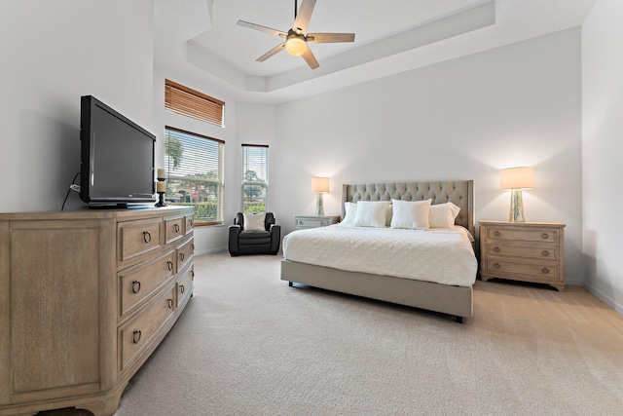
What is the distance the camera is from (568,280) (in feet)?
11.2

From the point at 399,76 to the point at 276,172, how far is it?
3161mm

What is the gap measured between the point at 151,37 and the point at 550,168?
5.24 meters

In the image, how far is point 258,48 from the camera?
4.42m

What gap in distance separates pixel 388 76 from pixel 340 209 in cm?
263

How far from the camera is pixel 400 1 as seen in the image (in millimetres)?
3316

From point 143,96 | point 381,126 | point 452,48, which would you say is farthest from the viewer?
point 381,126

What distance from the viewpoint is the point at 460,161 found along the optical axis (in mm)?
4129

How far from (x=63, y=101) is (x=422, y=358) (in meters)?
2.91

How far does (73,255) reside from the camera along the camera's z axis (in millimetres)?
1222

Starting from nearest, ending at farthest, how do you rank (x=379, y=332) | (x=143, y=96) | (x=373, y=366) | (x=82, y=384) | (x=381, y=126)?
1. (x=82, y=384)
2. (x=373, y=366)
3. (x=379, y=332)
4. (x=143, y=96)
5. (x=381, y=126)

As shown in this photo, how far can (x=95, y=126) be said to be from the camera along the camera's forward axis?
60.6 inches

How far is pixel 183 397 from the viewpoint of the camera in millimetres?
1382

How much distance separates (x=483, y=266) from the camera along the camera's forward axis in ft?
11.5

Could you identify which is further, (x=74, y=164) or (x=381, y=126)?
(x=381, y=126)

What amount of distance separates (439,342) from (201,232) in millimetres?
4514

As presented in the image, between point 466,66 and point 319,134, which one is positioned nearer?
point 466,66

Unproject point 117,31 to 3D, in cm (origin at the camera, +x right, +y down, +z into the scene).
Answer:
(-168, -153, 225)

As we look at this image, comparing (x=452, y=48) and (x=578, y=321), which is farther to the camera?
(x=452, y=48)

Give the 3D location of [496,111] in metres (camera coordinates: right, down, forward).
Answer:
(2.76, -1.43, 3.86)

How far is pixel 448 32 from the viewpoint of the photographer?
358cm

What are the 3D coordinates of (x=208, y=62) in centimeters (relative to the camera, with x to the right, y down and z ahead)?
(-182, -257, 460)

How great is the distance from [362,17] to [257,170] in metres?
3.58
